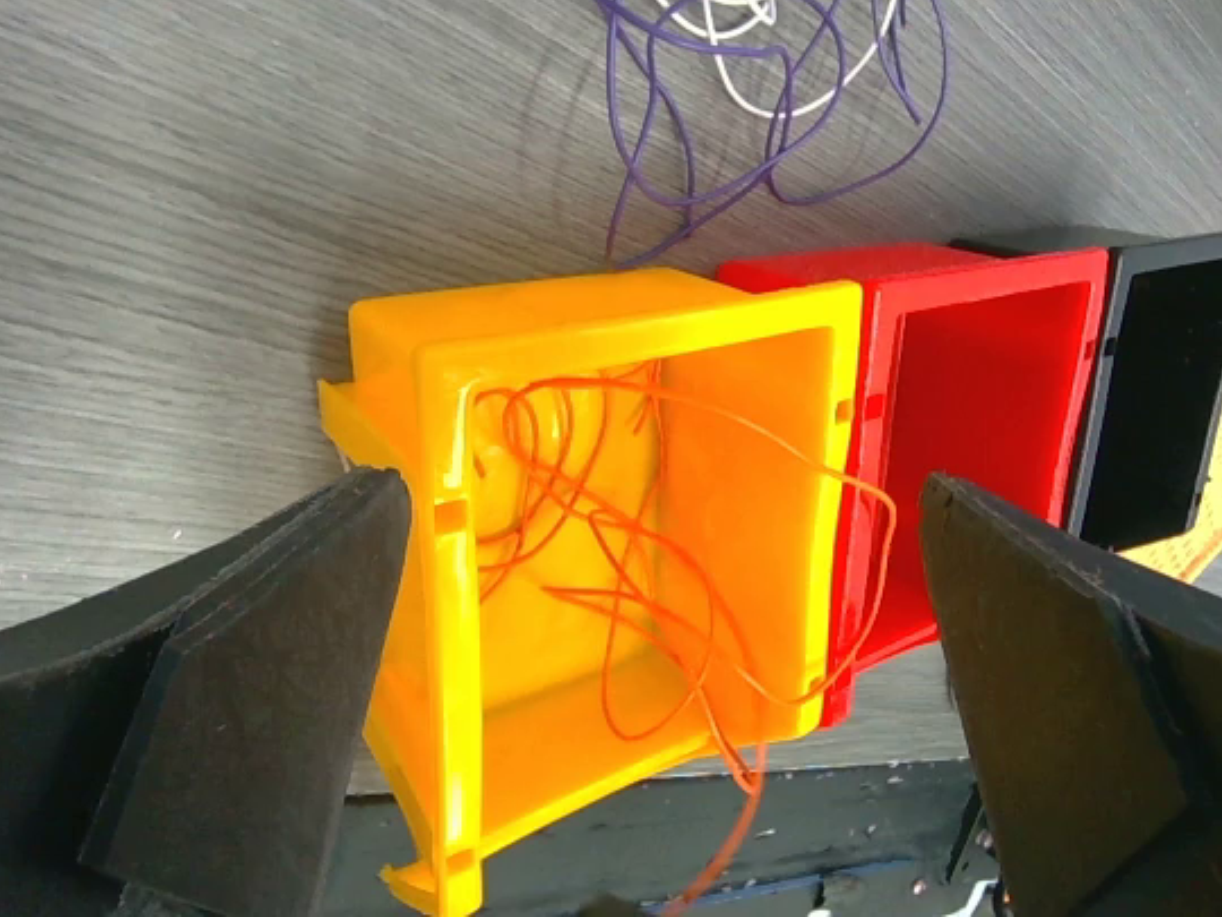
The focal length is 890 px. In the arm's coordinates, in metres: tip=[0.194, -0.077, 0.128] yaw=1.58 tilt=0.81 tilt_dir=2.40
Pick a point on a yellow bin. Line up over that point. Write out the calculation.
Yellow bin: at (539, 757)
Spot straight below the gripper: (406, 330)
Gap right in the picture: about 0.024 m
Gap up in the picture: about -0.142 m
Picture right, in the arm's axes = (cos(yaw), sin(yaw)) = (cos(1.58), sin(1.58)) = (-0.009, 1.000)
Picture up, in the arm's axes = (-sin(yaw), cos(yaw)) = (-1.000, -0.009)
Move = gap right * picture right + gap up * picture up = 0.024 * (-0.009, 1.000) + (-0.142) * (-1.000, -0.009) = (0.142, 0.025) m
Target = tip + move = (0.194, -0.077) + (0.142, 0.025) = (0.336, -0.052) m
Distance to move = sqrt(0.142^2 + 0.025^2) = 0.144 m
Lined up before moving (within 0.02 m)? 0.144 >= 0.02, so no
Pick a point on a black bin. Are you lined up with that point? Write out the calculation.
Black bin: at (1180, 293)
Spot straight below the gripper: (406, 330)
Gap right in the picture: about 0.324 m
Gap up in the picture: about -0.021 m, after correcting for the viewing angle (in raw pixels, the point is above the landing spot)
Picture right, in the arm's axes = (cos(yaw), sin(yaw)) = (cos(1.58), sin(1.58)) = (-0.009, 1.000)
Picture up, in the arm's axes = (-sin(yaw), cos(yaw)) = (-1.000, -0.009)
Move = gap right * picture right + gap up * picture up = 0.324 * (-0.009, 1.000) + (-0.021) * (-1.000, -0.009) = (0.018, 0.324) m
Target = tip + move = (0.194, -0.077) + (0.018, 0.324) = (0.212, 0.247) m
Distance to move = sqrt(0.018^2 + 0.324^2) = 0.324 m
Lined up (within 0.02 m)? 0.324 >= 0.02, so no
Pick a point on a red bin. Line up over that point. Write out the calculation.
Red bin: at (978, 345)
Spot straight below the gripper: (406, 330)
Gap right in the picture: about 0.206 m
Gap up in the picture: about -0.030 m
Picture right, in the arm's axes = (cos(yaw), sin(yaw)) = (cos(1.58), sin(1.58)) = (-0.009, 1.000)
Picture up, in the arm's axes = (-sin(yaw), cos(yaw)) = (-1.000, -0.009)
Move = gap right * picture right + gap up * picture up = 0.206 * (-0.009, 1.000) + (-0.030) * (-1.000, -0.009) = (0.028, 0.206) m
Target = tip + move = (0.194, -0.077) + (0.028, 0.206) = (0.222, 0.129) m
Distance to move = sqrt(0.028^2 + 0.206^2) = 0.208 m
Lined up before moving (within 0.02 m)? 0.208 >= 0.02, so no
